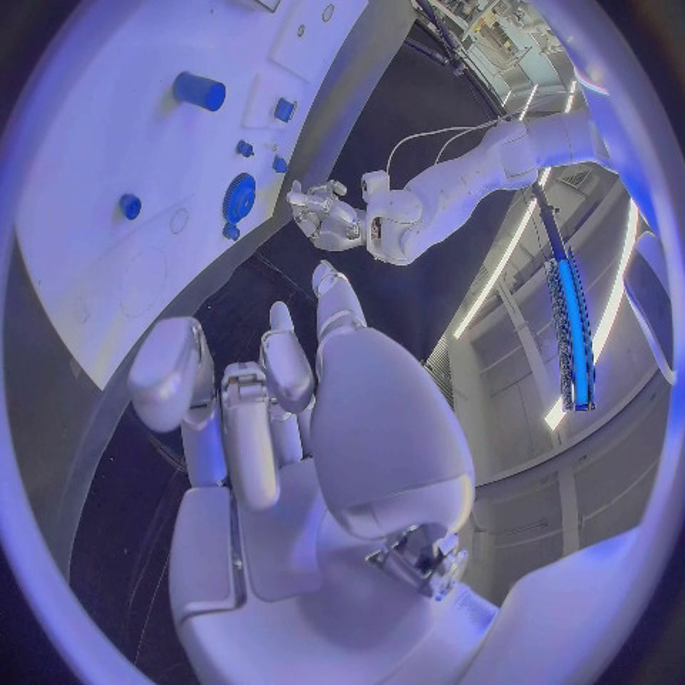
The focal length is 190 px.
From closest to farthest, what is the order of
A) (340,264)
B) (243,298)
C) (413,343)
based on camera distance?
(243,298) → (340,264) → (413,343)

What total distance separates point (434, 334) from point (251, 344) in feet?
3.792

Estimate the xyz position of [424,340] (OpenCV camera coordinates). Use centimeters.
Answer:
(61.8, -1.0, 126.1)

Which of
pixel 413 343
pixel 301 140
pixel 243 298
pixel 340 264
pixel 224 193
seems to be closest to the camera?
pixel 224 193

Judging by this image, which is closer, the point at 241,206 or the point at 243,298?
the point at 241,206

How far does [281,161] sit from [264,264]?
68.8 cm

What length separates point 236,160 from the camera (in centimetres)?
17.6

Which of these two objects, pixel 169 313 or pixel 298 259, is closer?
pixel 169 313

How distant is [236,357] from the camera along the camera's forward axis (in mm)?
721

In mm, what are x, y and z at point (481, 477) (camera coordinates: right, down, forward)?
(1542, 1150, 1497)

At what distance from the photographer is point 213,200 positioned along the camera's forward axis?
0.594 ft

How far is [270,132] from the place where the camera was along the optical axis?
19.7cm

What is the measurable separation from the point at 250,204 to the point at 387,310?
3.298 ft

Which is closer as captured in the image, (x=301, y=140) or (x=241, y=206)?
(x=241, y=206)

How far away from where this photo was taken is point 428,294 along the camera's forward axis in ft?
3.696

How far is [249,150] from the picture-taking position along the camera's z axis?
16.8 centimetres

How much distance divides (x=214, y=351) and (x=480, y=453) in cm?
244.1

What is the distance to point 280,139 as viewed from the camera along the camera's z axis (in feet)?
0.755

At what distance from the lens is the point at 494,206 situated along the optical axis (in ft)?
2.972

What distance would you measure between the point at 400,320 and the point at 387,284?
0.701 ft

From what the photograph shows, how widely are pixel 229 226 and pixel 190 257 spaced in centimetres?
7.0

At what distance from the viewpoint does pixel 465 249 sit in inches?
40.05

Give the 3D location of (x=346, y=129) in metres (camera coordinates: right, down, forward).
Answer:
(0.032, -0.543, 0.469)
